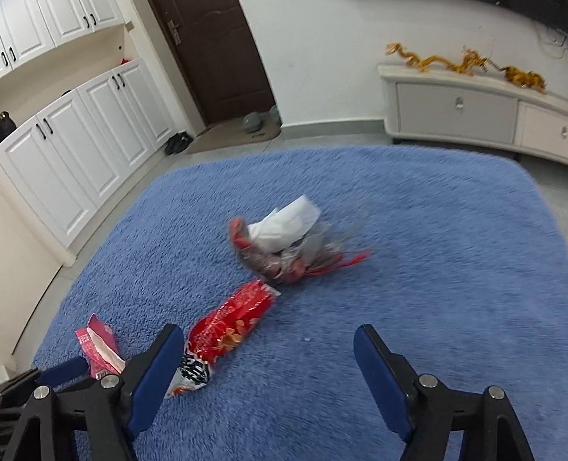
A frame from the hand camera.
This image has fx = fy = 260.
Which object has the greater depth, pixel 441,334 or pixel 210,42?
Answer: pixel 210,42
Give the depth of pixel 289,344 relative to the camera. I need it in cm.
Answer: 15.8
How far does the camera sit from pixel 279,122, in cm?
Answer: 168.6
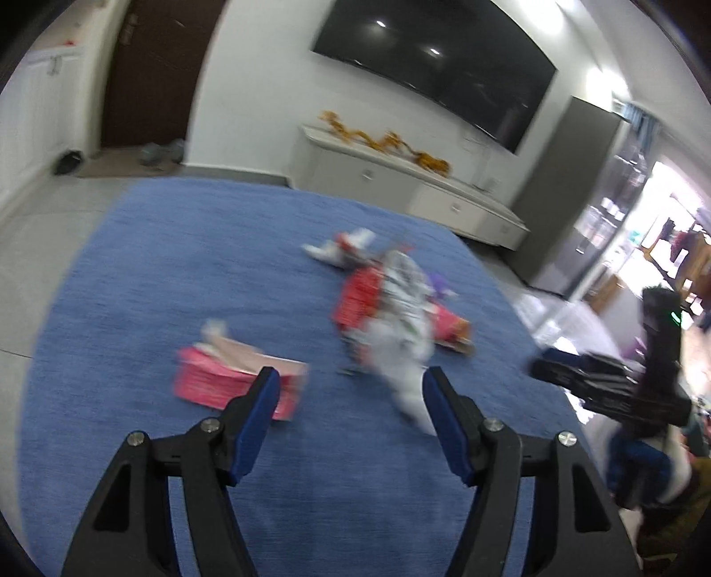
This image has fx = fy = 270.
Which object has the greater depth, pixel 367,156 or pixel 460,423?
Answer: pixel 367,156
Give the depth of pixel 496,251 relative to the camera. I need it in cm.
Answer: 216.4
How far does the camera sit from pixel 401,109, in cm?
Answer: 124.7
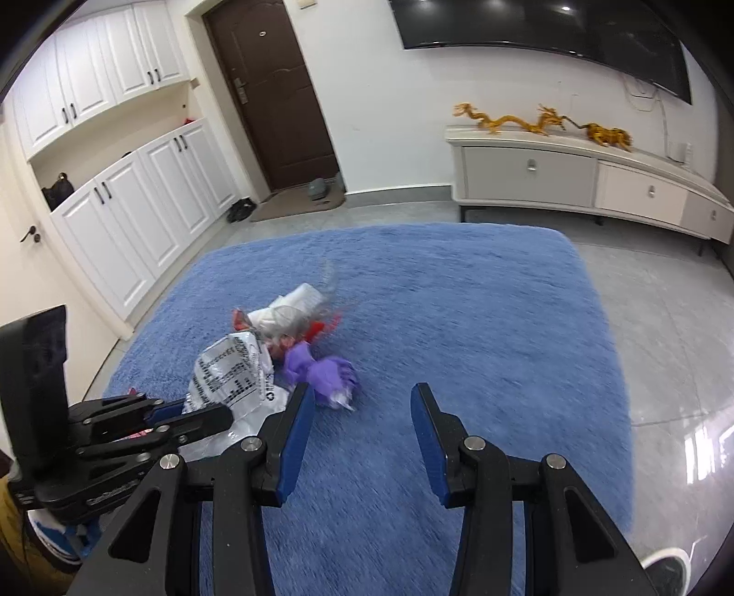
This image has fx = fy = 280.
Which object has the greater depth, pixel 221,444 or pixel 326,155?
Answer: pixel 326,155
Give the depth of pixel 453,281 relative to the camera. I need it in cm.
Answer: 24.4
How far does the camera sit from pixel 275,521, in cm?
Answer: 13.9
